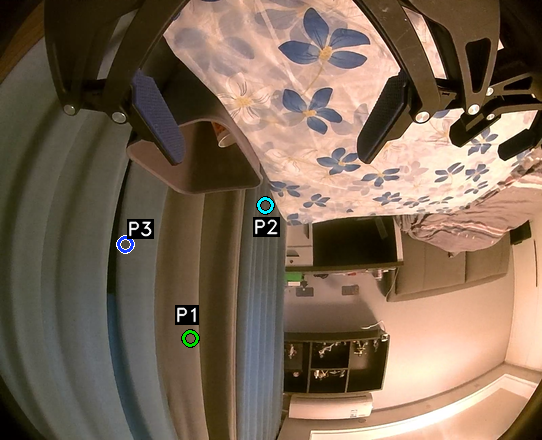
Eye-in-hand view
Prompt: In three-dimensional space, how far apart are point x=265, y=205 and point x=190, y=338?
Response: Roughly 71.3 cm

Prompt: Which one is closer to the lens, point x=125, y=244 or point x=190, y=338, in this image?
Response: Point x=125, y=244

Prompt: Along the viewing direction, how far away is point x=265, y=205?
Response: Roughly 102.3 cm

